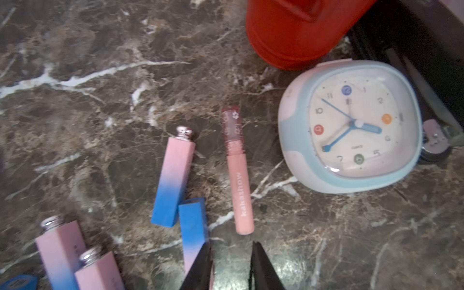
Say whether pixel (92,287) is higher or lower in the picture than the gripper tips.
lower
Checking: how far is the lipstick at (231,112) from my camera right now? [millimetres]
150 mm
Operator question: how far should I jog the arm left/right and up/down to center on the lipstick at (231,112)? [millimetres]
left: 0 mm, up: 46 mm
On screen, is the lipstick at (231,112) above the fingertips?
yes
